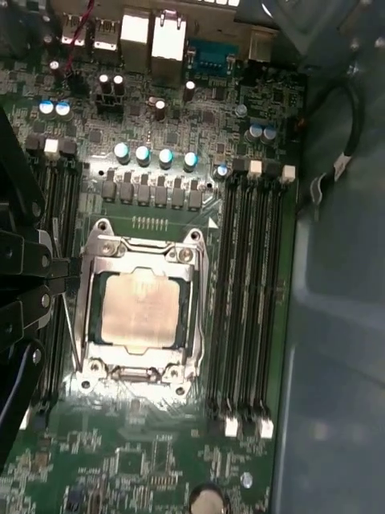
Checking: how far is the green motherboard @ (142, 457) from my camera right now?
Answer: 190 mm
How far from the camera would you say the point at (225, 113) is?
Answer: 199 mm
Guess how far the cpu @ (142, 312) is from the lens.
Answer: 184 mm
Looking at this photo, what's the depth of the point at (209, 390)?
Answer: 193 mm
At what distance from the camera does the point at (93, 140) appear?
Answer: 191 mm
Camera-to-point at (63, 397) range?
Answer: 186 mm
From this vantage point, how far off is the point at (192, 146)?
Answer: 197 mm
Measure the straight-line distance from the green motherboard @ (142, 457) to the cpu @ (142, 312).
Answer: 89 mm
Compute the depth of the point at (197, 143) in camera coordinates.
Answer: 197 mm
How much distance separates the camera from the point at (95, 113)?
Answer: 192 mm
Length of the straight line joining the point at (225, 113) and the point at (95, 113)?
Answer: 80 mm
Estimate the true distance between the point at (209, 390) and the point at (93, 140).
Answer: 167 mm
